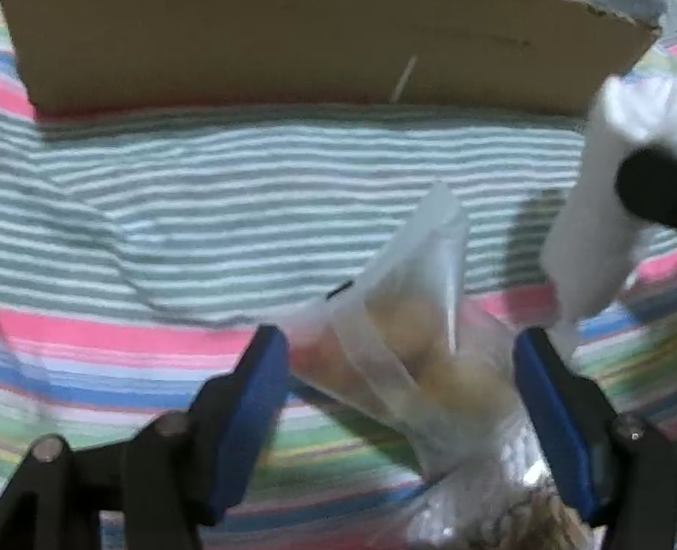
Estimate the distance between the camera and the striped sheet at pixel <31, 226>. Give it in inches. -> 4.9
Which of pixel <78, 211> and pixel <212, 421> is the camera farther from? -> pixel <78, 211>
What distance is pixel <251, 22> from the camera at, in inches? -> 4.7
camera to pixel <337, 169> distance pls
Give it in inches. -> 6.0
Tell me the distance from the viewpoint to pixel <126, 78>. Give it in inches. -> 5.2
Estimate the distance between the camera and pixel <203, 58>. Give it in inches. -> 5.1
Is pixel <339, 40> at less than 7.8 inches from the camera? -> yes
